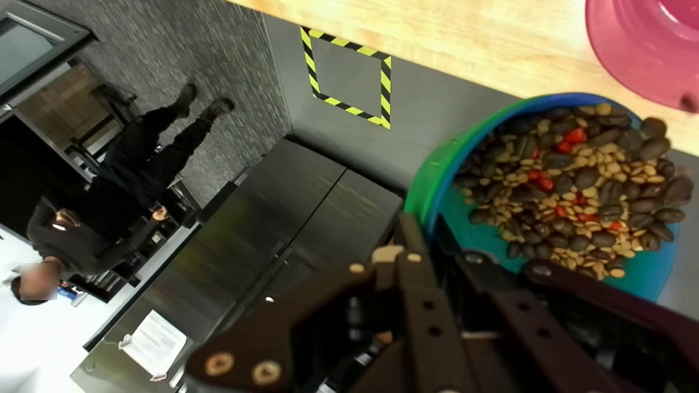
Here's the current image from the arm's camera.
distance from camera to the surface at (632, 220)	18.4 centimetres
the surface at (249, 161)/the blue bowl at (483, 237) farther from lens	the surface at (249, 161)
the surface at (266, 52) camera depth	209.9 centimetres
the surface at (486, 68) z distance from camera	30.5 centimetres
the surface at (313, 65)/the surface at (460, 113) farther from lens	the surface at (313, 65)
